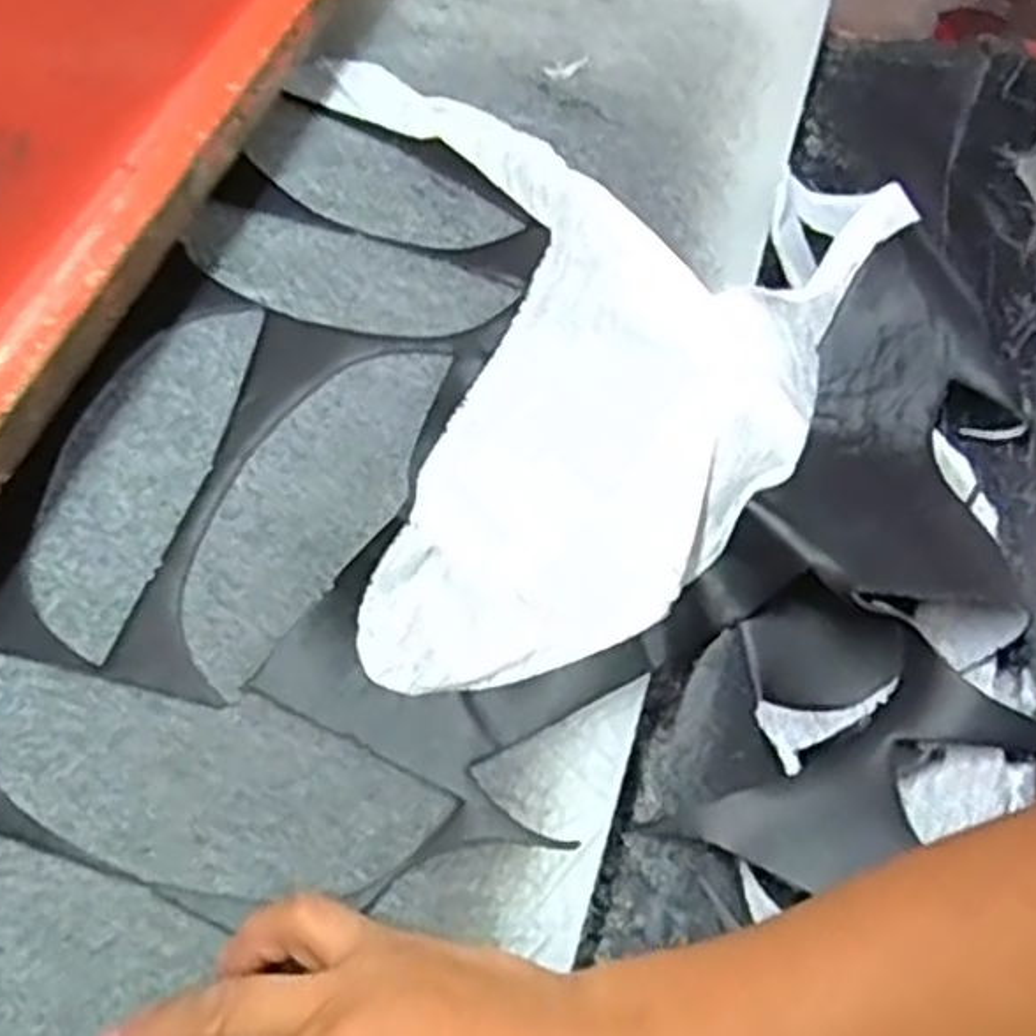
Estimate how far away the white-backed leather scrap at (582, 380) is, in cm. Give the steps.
Opposite edges: (389, 70), (389, 690)
True size ≈ 29.9 cm
Apparent size = 690 - 70 = 620 px
Focal length ≈ 1100 px
Distance = focal length * true size / apparent size = 1100 * 29.9 / 620 = 53.0 cm
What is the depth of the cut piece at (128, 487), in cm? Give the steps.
Opposite edges: (247, 310), (70, 649)
True size ≈ 16.2 cm
Apparent size = sqrt((247 - 70)^2 + (649 - 310)^2) = 382 px
Distance = focal length * true size / apparent size = 1100 * 16.2 / 382 = 46.6 cm
